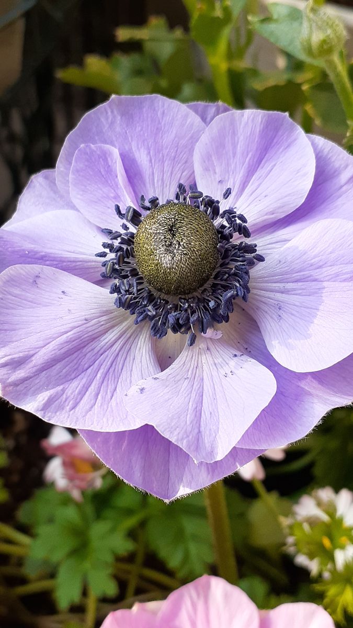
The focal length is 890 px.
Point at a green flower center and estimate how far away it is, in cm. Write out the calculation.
Pixel: (177, 248)
Endpoints: (175, 203), (177, 294)
Apparent size = sqrt((177 - 175)^2 + (294 - 203)^2) = 91 px
True size ≈ 1.9 cm
Distance = focal length * true size / apparent size = 890 * 1.9 / 91 = 18.6 cm
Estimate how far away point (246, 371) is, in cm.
17.6
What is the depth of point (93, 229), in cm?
20.0
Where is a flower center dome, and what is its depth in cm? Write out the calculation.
Pixel: (180, 261)
Endpoints: (103, 278), (253, 243)
Apparent size = sqrt((253 - 103)^2 + (278 - 243)^2) = 154 px
True size ≈ 3.2 cm
Distance = focal length * true size / apparent size = 890 * 3.2 / 154 = 18.5 cm
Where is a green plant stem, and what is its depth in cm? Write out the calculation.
Pixel: (221, 531)
Endpoints: (212, 484), (231, 583)
Apparent size = sqrt((231 - 212)^2 + (583 - 484)^2) = 101 px
True size ≈ 2.5 cm
Distance = focal length * true size / apparent size = 890 * 2.5 / 101 = 22.0 cm
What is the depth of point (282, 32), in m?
0.205
